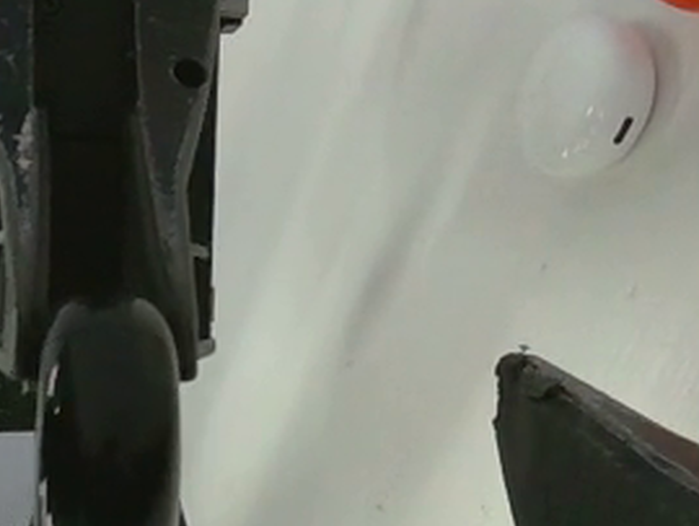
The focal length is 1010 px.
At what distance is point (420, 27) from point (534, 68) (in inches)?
4.79

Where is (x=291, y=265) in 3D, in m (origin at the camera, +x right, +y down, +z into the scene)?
(-0.031, 0.001, 0.517)

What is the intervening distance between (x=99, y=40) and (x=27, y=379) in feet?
0.31

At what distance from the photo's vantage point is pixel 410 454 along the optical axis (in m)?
0.38

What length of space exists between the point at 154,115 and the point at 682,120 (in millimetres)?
159

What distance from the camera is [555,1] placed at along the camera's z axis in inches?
14.08

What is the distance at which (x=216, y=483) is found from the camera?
1.811 feet

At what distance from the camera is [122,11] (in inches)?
8.94

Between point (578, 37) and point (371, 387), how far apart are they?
17.1cm

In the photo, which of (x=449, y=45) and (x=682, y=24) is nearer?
(x=682, y=24)

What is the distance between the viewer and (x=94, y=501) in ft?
0.44

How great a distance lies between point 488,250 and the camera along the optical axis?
365mm

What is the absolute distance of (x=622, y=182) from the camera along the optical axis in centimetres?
30.9

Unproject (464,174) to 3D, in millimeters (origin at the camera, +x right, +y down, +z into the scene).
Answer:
(42, -33, 388)

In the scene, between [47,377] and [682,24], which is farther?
[682,24]

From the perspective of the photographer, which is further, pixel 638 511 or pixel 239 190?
pixel 239 190

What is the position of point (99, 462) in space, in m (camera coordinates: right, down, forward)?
(-0.034, 0.027, 0.134)

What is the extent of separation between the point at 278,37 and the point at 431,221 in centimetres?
23.8

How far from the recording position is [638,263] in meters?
0.30

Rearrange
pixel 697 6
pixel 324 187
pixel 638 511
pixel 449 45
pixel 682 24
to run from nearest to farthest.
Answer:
pixel 638 511 → pixel 697 6 → pixel 682 24 → pixel 449 45 → pixel 324 187

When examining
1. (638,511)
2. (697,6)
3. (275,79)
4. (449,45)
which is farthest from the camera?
(275,79)

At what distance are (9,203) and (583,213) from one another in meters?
0.20

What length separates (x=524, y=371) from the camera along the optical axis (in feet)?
0.46
